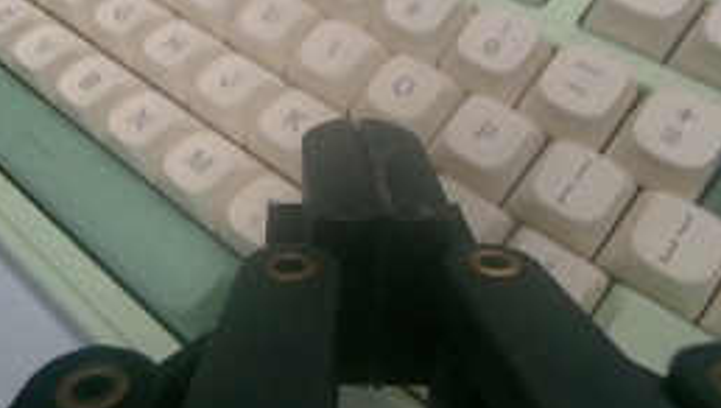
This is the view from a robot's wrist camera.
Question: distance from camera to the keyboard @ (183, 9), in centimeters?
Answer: 14.6cm.

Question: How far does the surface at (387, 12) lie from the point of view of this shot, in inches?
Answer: Looks like 5.2in.

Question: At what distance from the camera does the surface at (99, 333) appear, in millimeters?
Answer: The camera is 116mm from the surface at (99, 333).

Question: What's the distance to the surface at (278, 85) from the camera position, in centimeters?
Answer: Approximately 13.2cm.

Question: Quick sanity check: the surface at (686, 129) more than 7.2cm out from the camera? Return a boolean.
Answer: true

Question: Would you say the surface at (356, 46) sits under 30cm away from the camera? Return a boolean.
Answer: true

